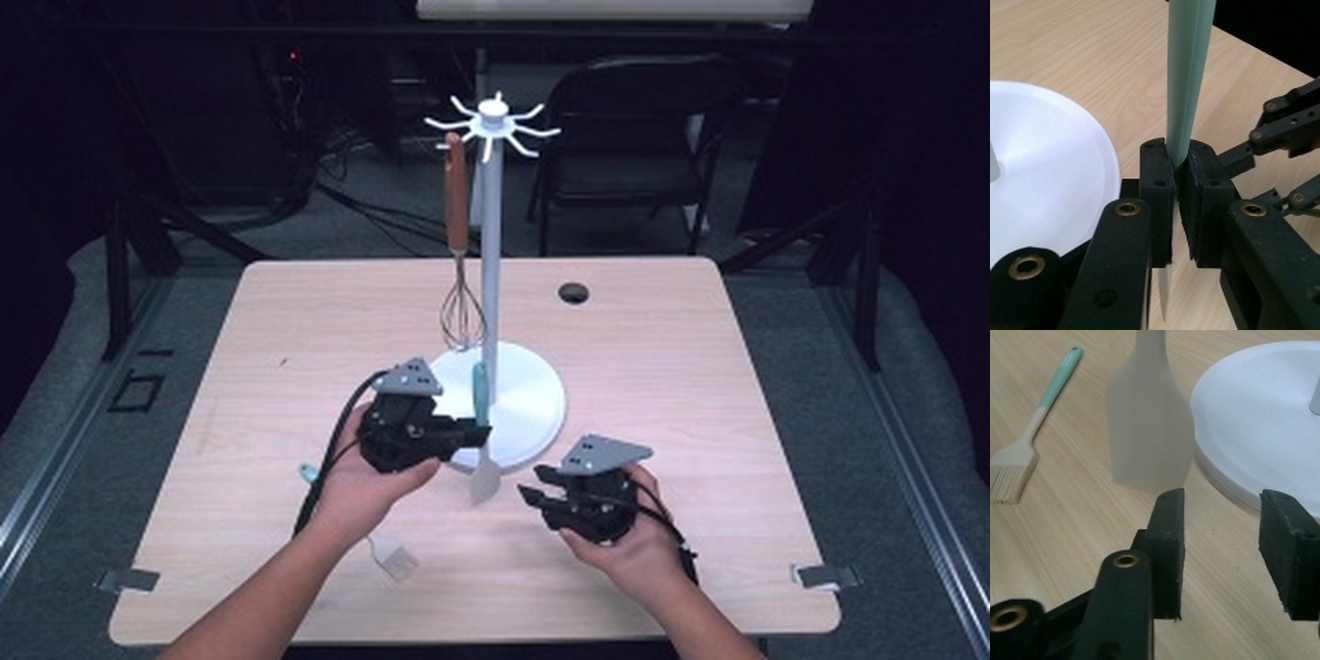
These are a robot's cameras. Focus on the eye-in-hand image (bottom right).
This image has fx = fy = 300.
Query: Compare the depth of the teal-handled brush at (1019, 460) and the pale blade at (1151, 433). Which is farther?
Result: the teal-handled brush
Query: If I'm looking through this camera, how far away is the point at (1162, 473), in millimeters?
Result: 198 millimeters
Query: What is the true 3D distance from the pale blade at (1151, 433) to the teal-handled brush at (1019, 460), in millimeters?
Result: 107 millimeters
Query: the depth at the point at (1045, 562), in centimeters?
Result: 18.6 centimeters
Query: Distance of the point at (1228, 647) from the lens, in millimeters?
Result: 142 millimeters
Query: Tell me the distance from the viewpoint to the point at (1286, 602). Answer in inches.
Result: 3.0 inches
